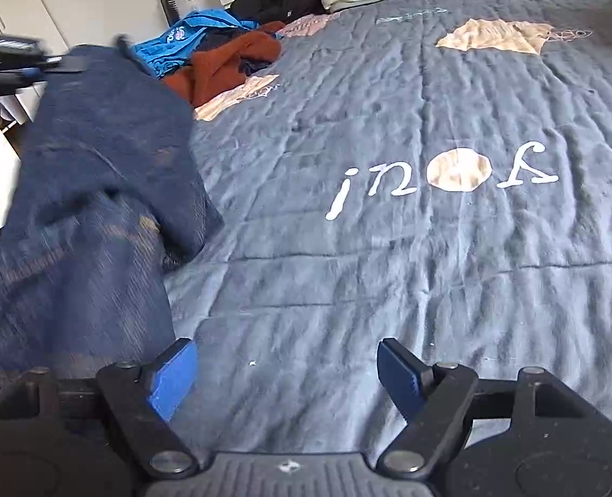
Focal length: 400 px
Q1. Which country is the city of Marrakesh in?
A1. Morocco

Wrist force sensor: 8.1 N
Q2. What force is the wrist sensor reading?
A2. The wrist force sensor reads 8.1 N.

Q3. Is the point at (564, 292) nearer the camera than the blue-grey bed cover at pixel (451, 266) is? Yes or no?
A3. Yes.

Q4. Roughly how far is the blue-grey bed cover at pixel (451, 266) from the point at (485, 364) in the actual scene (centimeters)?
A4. Just about 7.5cm.

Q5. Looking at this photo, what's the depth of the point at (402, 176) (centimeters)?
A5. It's 33.2cm away.

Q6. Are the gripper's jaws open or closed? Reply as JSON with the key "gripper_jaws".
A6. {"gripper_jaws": "open"}

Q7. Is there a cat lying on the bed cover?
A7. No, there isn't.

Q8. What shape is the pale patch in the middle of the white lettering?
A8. The pale patch is round, like a circle.

